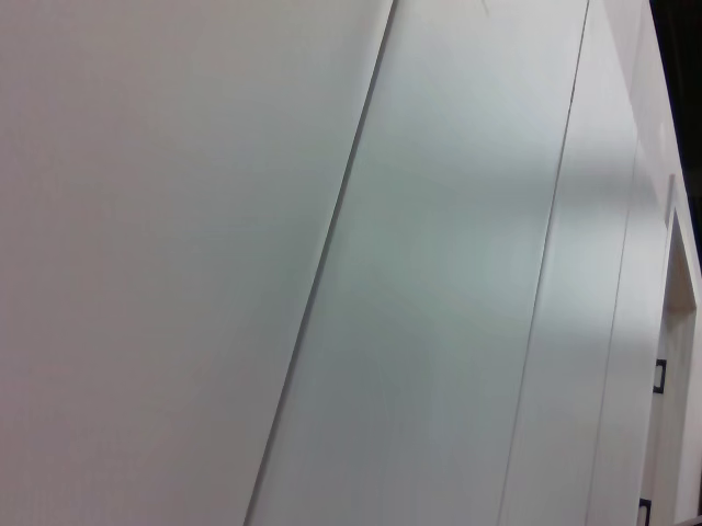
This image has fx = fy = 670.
**Question:** Of the spot at pixel [259, 39] and the spot at pixel [154, 478], which is a longer way from the camera?
**Answer:** The spot at pixel [259, 39]

**Question:** how far apart the spot at pixel [154, 478] and the spot at pixel [329, 37]
(in cm)
**Answer:** 28.8 centimetres

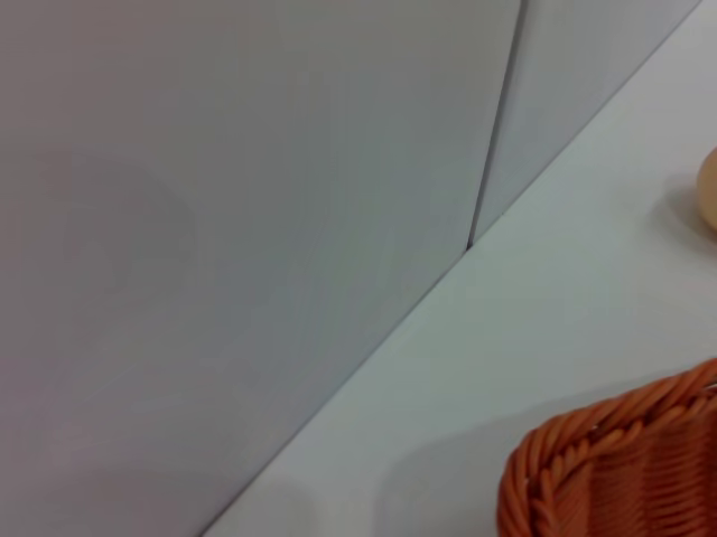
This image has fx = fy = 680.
**Question:** Of the spot at pixel [677, 17] and the spot at pixel [245, 62], which is a longer way from the camera?
**Answer:** The spot at pixel [677, 17]

**Question:** how far apart the spot at pixel [677, 17] and the spot at pixel [418, 384]
(in cm)
**Answer:** 31.9 centimetres

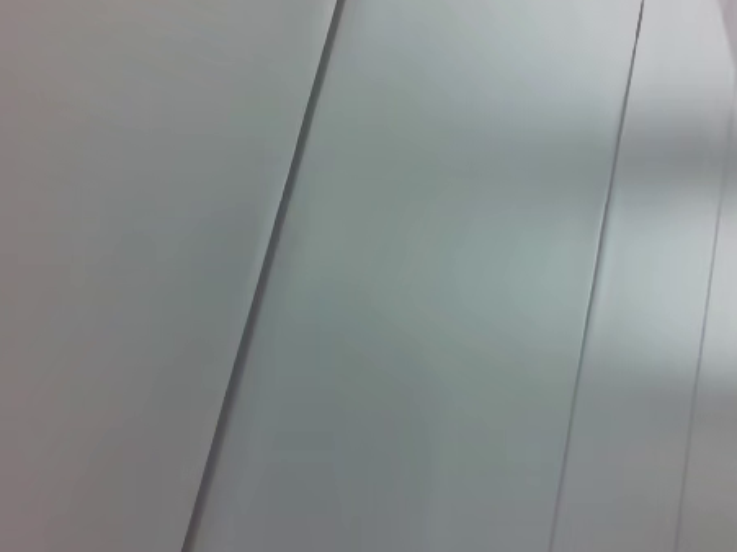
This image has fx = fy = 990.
**Question:** Of the spot at pixel [363, 511] and the spot at pixel [77, 342], which is a longer way from the camera?
**Answer:** The spot at pixel [363, 511]

**Question:** how far apart the spot at pixel [280, 301] and the spot at pixel [77, 342]
(in cm)
**Answer:** 11.4 centimetres

